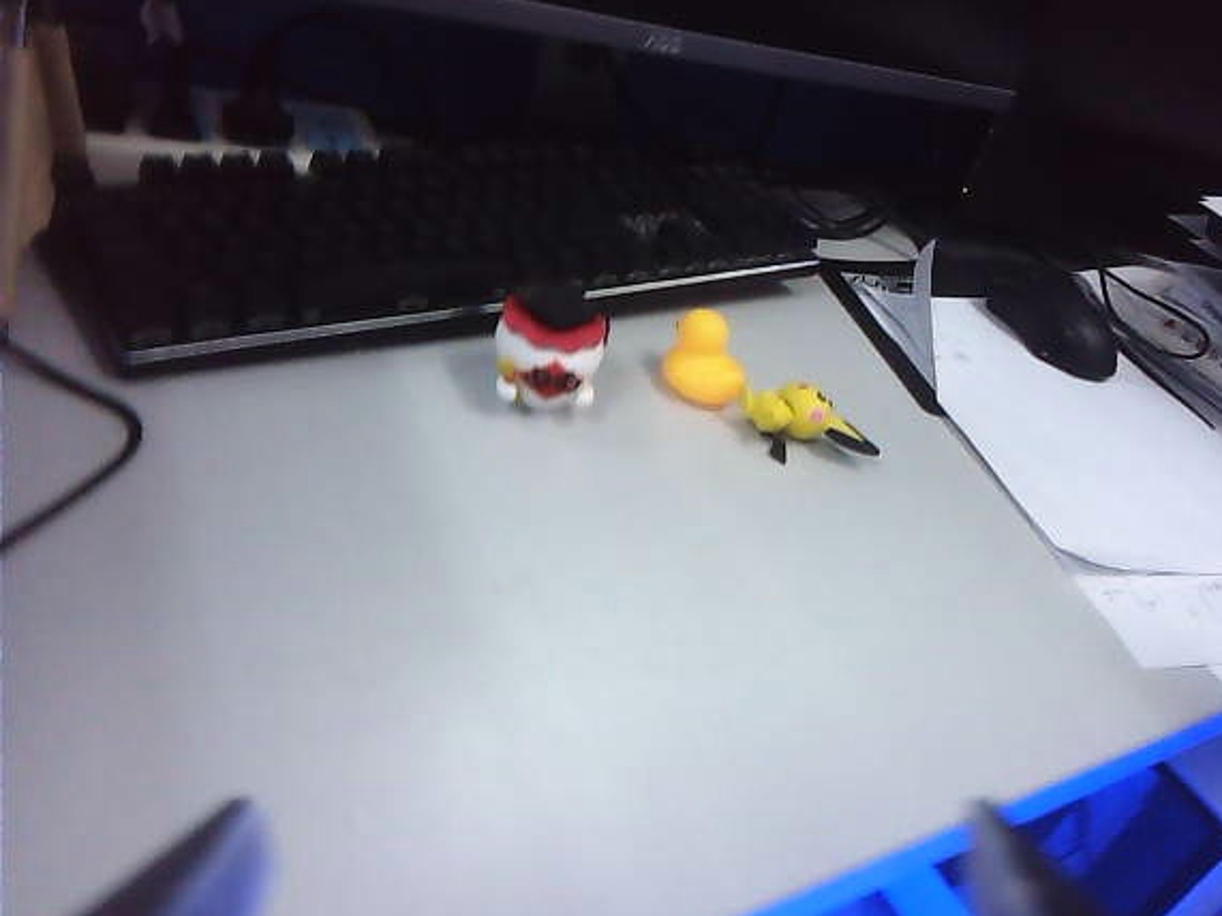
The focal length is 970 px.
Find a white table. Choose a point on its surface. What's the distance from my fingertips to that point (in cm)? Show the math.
Where the fingertips would meet: at (607, 815), depth ≈ 9.5 cm
White table: at (538, 640), depth ≈ 36.8 cm
Forward = object depth − fingertip depth = 36.8 − 9.5 = 27.3 cm
Right of the fingertips ≈ -5.3 cm
Down from the fingertips ≈ 4.3 cm
Distance = √(forward² + right² + down²) = √(27.3² + (-5.3)² + 4.3²) = 28.1 cm
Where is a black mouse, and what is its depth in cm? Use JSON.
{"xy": [1054, 319], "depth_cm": 70.1}
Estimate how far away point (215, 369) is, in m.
0.44
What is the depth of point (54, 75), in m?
0.47
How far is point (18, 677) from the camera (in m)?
0.30
